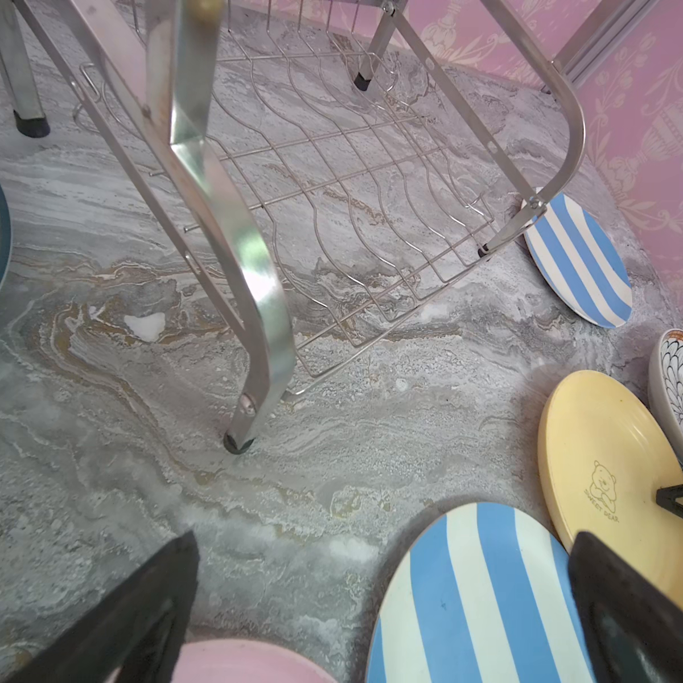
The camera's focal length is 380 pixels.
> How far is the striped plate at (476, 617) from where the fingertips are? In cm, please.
Right now, the striped plate at (476, 617) is 21 cm from the gripper tips.
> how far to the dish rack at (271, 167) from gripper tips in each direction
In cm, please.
The TCP reaches the dish rack at (271, 167) after a tool-frame translation of 10 cm left, 6 cm up and 29 cm forward.
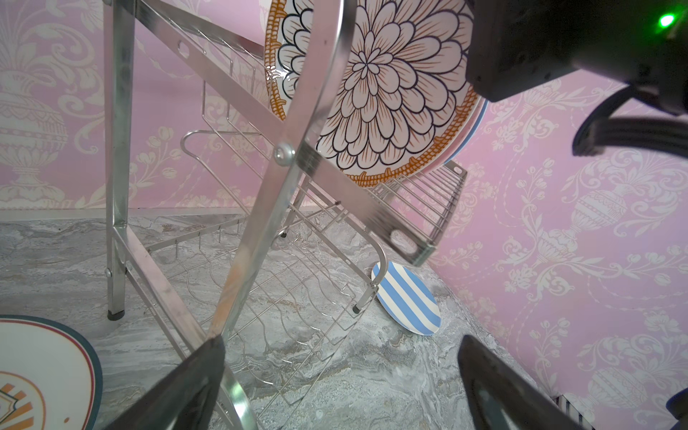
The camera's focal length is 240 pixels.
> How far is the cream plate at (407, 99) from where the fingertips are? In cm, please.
Right now, the cream plate at (407, 99) is 17 cm from the gripper tips.
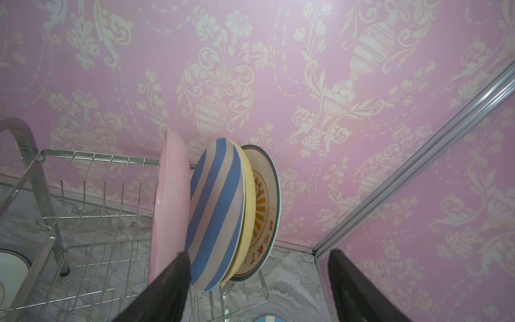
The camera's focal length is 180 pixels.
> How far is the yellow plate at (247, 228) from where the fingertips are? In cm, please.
Right now, the yellow plate at (247, 228) is 11 cm from the gripper tips.
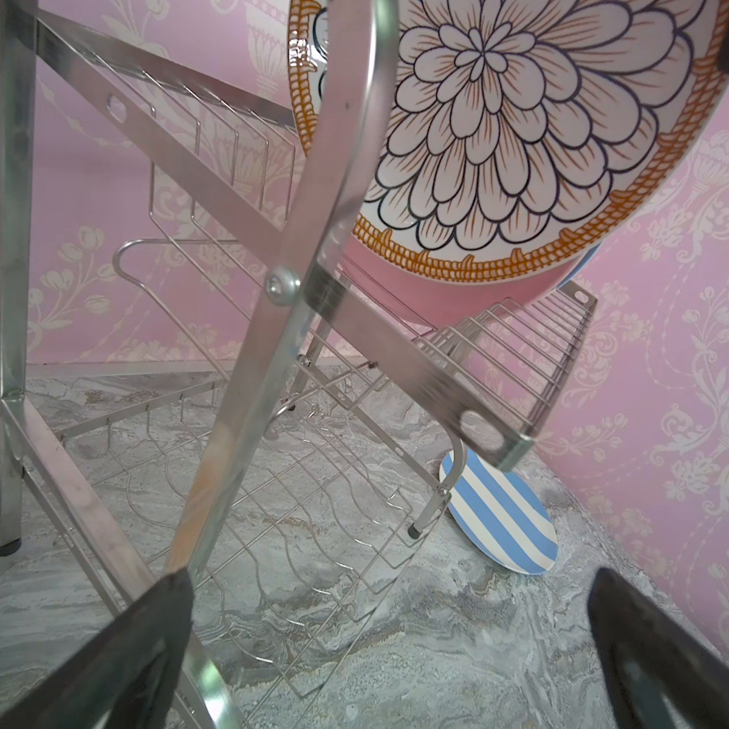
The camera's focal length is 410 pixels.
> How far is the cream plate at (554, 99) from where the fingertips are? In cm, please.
Right now, the cream plate at (554, 99) is 21 cm from the gripper tips.
